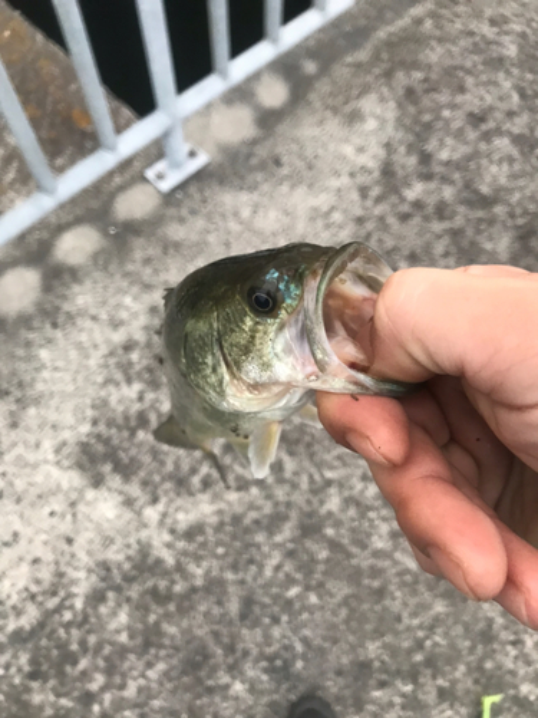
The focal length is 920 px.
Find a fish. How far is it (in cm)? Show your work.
Position in the image: (269, 345)
Endpoints: (154, 434), (380, 259)
Apparent span = sqrt((380 - 154)**2 + (434 - 259)**2) = 286 px
Physical span ~ 8.0 cm
Depth = focal length * physical span / apparent span = 920 * 8.0 / 286 = 25.7 cm
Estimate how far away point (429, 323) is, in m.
0.220
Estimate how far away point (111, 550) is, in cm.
37.9
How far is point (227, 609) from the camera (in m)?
0.373
